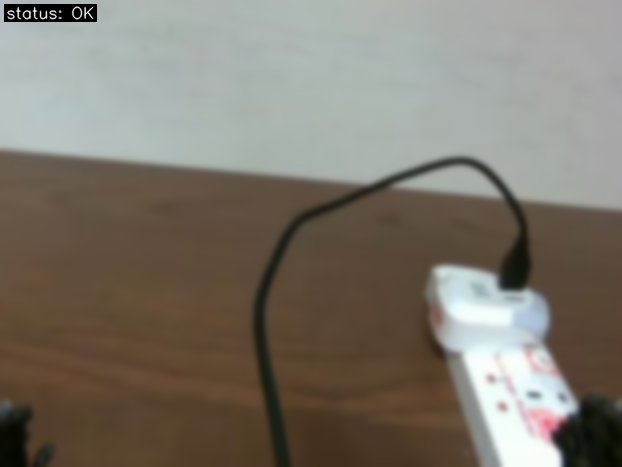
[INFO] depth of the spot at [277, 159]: 624 mm
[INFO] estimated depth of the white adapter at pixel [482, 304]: 344 mm
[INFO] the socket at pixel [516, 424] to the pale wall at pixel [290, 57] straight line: 419 mm
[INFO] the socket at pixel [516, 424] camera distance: 299 mm
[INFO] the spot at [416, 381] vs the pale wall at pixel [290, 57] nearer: the spot at [416, 381]
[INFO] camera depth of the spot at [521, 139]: 611 mm
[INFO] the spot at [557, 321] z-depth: 435 mm
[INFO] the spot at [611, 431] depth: 85 mm
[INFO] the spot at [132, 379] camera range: 327 mm
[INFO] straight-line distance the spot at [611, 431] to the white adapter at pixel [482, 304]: 267 mm
